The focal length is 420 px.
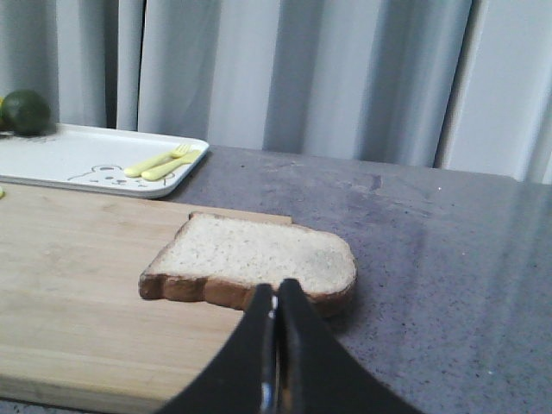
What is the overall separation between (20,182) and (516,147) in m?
0.727

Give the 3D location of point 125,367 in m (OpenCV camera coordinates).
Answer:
(-0.074, 0.086, 0.216)

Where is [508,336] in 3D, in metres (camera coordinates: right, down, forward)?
(0.163, 0.097, 0.297)

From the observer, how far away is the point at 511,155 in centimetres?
72.0

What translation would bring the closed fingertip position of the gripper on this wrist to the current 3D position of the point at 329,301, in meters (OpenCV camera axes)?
(0.032, 0.034, 0.151)

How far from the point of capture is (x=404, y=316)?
30.8 centimetres

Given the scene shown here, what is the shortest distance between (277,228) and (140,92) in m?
0.491

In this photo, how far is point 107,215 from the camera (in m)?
0.384

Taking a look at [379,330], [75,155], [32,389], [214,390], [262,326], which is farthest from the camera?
[75,155]

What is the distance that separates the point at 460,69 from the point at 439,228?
37.0cm

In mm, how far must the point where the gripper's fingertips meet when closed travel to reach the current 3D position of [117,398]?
132

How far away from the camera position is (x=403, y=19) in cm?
71.2

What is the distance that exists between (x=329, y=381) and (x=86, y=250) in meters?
0.296

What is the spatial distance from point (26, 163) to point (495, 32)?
0.698m

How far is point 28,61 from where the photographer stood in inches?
29.43

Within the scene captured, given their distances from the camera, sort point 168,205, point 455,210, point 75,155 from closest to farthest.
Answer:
point 168,205, point 455,210, point 75,155

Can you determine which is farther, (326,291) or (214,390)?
(326,291)

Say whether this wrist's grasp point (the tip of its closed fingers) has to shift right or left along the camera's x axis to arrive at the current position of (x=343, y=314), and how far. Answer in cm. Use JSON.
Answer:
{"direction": "right", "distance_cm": 4.7}

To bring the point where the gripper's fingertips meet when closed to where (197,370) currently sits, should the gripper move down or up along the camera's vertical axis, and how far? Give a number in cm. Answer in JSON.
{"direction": "down", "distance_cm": 5.7}

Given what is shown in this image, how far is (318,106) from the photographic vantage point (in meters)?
0.758

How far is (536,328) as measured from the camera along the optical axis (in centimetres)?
31.0

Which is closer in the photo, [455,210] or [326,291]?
[326,291]

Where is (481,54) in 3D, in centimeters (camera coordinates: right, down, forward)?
(32.8, -22.4, 67.5)

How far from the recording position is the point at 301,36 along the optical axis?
711 millimetres

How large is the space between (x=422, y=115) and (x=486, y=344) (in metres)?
0.528

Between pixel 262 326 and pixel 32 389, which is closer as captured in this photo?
pixel 262 326

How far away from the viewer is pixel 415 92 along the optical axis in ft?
2.431
